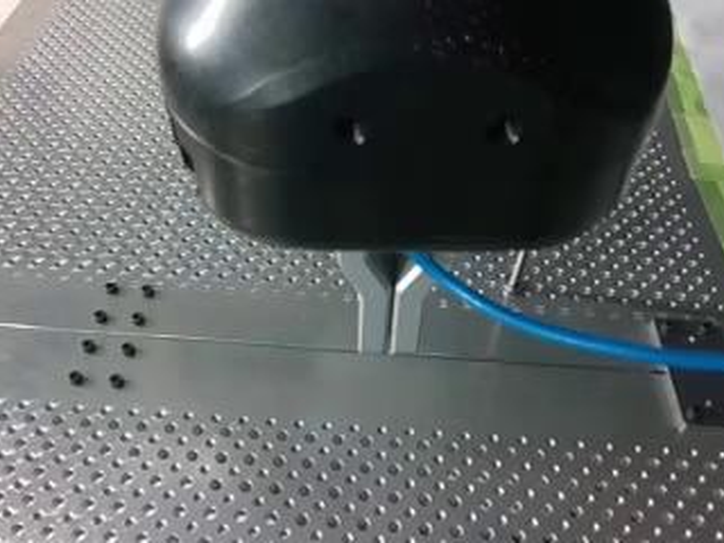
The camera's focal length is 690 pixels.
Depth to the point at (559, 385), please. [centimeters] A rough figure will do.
52 centimeters.
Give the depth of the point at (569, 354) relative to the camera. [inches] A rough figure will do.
21 inches.
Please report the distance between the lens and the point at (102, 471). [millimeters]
458 millimeters.
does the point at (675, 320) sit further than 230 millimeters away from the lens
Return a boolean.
True
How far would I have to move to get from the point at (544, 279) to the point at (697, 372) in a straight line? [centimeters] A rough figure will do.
14 centimeters.
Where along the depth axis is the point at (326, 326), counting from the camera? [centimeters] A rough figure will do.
55 centimeters.
